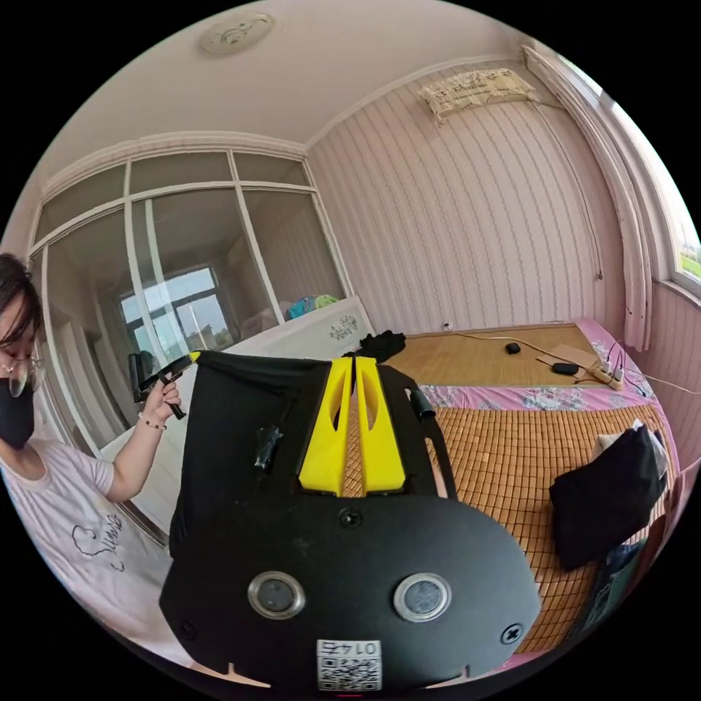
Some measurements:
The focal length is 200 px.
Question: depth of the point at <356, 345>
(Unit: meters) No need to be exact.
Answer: Estimated at 2.24 meters.

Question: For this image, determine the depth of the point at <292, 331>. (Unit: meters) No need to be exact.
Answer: 1.75 meters or so.

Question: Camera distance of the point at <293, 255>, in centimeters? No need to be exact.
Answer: Somewhere near 201 centimeters.

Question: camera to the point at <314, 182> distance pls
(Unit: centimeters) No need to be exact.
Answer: The camera is 198 centimeters from the point at <314, 182>.

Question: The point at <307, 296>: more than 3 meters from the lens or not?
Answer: no

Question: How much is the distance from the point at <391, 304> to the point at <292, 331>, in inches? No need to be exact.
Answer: Around 44 inches, point to point.

